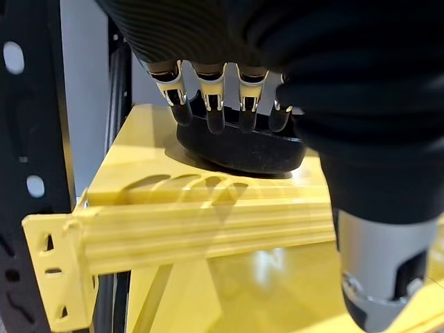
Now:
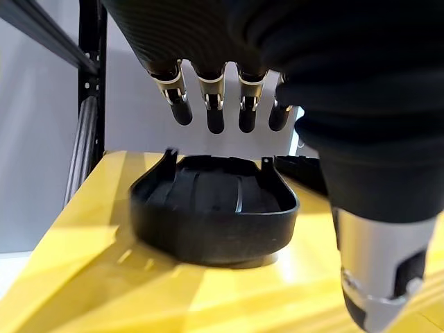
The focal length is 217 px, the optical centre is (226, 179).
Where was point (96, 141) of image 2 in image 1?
[125, 93]
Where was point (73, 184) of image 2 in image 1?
[110, 129]
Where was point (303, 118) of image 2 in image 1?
on the gripper
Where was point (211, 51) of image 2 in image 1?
on the gripper
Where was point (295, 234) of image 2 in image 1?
[302, 165]
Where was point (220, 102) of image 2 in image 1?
on the gripper
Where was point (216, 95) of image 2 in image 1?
on the gripper
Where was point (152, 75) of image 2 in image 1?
on the gripper
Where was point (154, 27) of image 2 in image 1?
on the gripper
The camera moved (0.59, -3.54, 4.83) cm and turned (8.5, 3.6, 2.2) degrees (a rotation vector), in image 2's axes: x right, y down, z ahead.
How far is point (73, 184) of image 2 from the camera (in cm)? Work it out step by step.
Match in image 1: (110, 129)
Lens distortion: small
Without the rotation = (110, 129) rotated by (-8.5, -3.6, -2.2) degrees = (93, 166)
Disparity in x = 93 - 73 = 20 px
Pixels from centre = 93 - 226 = -133 px
Depth = (focal length * move right - pixels from centre * move ahead) / disparity = (217 * 0.59 - (-133) * 4.83) / 20 = (128.03 - (-642.39)) / 20 = 770.42 / 20 = 38.5 cm
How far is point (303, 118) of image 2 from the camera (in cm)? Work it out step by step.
Match in image 1: it moves with the camera, so can't triangulate
Depth ≈ 7.2 cm
